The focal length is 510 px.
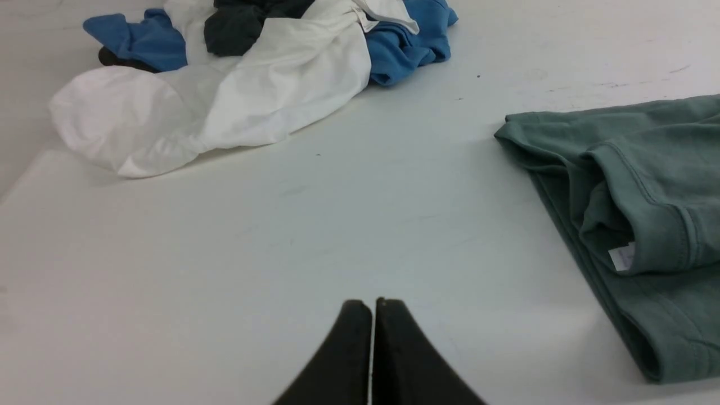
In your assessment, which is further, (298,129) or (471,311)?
(298,129)

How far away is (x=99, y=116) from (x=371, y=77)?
25.6 centimetres

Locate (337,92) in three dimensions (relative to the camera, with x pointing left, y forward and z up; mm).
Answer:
(22, 467, 107)

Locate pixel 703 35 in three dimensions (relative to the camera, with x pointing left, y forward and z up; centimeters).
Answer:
(-33.9, 50.4, 17.3)

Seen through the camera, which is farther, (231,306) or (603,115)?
(603,115)

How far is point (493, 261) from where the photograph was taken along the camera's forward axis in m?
0.30

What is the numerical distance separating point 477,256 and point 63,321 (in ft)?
0.82

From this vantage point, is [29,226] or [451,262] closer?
[451,262]

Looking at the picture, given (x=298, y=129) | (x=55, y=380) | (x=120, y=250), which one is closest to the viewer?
(x=55, y=380)

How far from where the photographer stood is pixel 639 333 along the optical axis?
248 millimetres

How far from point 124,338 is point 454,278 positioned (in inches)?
7.53

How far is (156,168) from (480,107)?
277mm

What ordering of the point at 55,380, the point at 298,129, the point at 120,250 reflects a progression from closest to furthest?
the point at 55,380
the point at 120,250
the point at 298,129

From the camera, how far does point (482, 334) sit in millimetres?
263

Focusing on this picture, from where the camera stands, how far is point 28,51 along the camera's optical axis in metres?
0.71

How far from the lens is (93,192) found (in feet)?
1.34

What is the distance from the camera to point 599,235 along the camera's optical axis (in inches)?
11.45

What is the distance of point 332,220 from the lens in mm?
348

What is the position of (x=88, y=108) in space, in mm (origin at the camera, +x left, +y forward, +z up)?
(251, 468, 92)

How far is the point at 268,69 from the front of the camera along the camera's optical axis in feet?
1.48

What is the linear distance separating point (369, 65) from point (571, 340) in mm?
320

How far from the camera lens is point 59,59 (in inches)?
26.62

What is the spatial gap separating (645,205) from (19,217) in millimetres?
434
